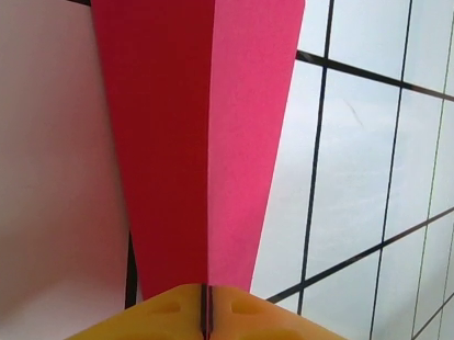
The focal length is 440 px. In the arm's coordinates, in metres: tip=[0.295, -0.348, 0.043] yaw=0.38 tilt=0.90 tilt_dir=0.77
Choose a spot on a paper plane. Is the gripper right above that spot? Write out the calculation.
Paper plane: pixel (181, 103)
Going straight down, the gripper lands at: (112, 265)
Offset right in the image: about 0.018 m
Offset up in the image: about 0.042 m
Image right, in the arm's axes = (cos(yaw), sin(yaw)) = (cos(0.38), sin(0.38)) = (0.929, 0.371)
Image up, in the arm's axes = (-sin(yaw), cos(yaw)) = (-0.371, 0.929)
Move = offset right * image right + offset up * image up = 0.018 * (0.929, 0.371) + 0.042 * (-0.371, 0.929) = (0.001, 0.046) m
Target = tip + move = (0.295, -0.348) + (0.001, 0.046) = (0.296, -0.302) m
Length of the move = sqrt(0.001^2 + 0.046^2) = 0.046 m
Lined up (within 0.02 m)? 0.046 >= 0.02, so no
